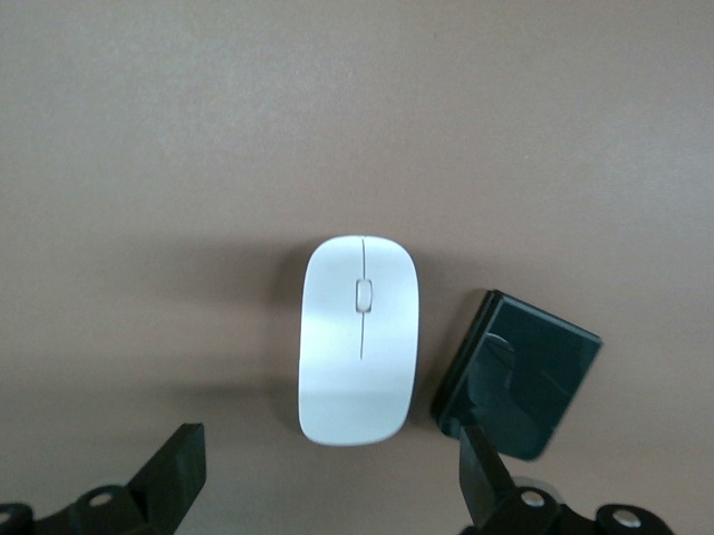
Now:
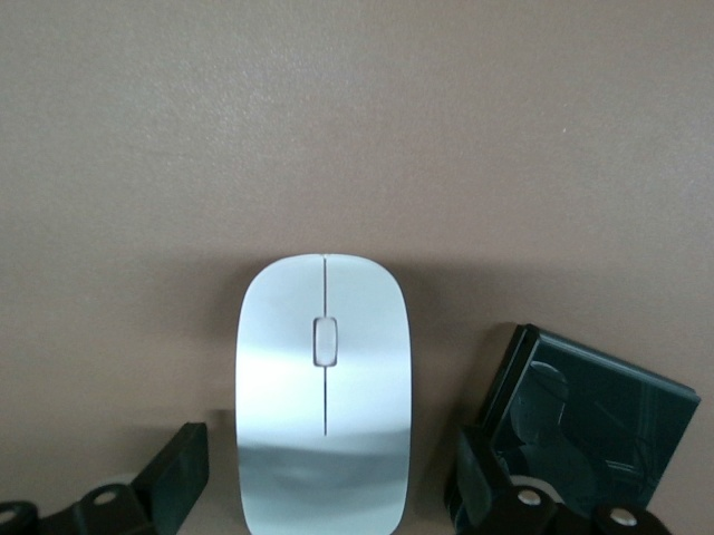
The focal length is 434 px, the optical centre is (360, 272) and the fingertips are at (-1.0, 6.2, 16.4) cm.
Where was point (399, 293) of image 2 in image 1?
[412, 264]
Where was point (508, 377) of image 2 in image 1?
[479, 325]
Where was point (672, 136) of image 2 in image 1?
[597, 164]
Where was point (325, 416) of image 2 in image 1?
[361, 346]
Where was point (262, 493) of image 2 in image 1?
[315, 397]
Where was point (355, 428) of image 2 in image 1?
[381, 354]
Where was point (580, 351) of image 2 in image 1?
[529, 309]
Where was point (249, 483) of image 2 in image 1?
[306, 390]
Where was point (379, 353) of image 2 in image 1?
[399, 305]
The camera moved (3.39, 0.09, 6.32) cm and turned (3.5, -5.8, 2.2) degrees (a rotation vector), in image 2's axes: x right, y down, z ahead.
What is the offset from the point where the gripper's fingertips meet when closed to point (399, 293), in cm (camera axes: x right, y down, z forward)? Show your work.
Same point in image 1: (412, 264)
Lens distortion: small
Without the rotation = (412, 264) rotated by (-3.5, 5.8, -2.2) degrees = (457, 288)
Parallax in x = 457 - 399 = 58 px
Pixels from centre = 457 - 360 = 97 px
Depth = (focal length * move right - pixels from centre * move ahead) / parallax = (434 * 3.39 - 97 * 6.32) / 58 = (1471.26 - 613.04) / 58 = 858.22 / 58 = 14.8 cm
Right of the camera = (x - centre x) * depth / focal length = (399 - 360) * 14.8 / 434 = 1.3 cm
Down from the camera = (y - centre y) * depth / focal length = (293 - 272) * 14.8 / 434 = 0.7 cm
From the fingertips = (right, down, depth) - fingertips = (1.3, 0.7, 14.8) - (-1.0, 6.2, 16.4) = (2.3, -5.5, -1.6) cm
If I closed now, would that point be between the fingertips? no
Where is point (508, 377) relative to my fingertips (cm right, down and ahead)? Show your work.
Same point in image 1: (479, 325)
Lens distortion: small
Without the rotation = (479, 325) rotated by (-3.5, 5.8, -2.2) degrees = (532, 349)
Parallax in y = 349 - 377 = -28 px
Pixels from centre = 349 - 272 = 77 px
Depth = (focal length * move down - pixels from centre * move ahead) / parallax = (434 * 0.09 - 77 * 6.32) / (-28) = (39.06 - 486.64) / (-28) = -447.58 / (-28) = 16.0 cm
Right of the camera = (x - centre x) * depth / focal length = (508 - 360) * 16.0 / 434 = 5.5 cm
Down from the camera = (y - centre y) * depth / focal length = (377 - 272) * 16.0 / 434 = 3.9 cm
From the fingertips = (right, down, depth) - fingertips = (5.5, 3.9, 16.0) - (-1.0, 6.2, 16.4) = (6.5, -2.3, -0.4) cm
If I closed now, would that point be between the fingertips? no
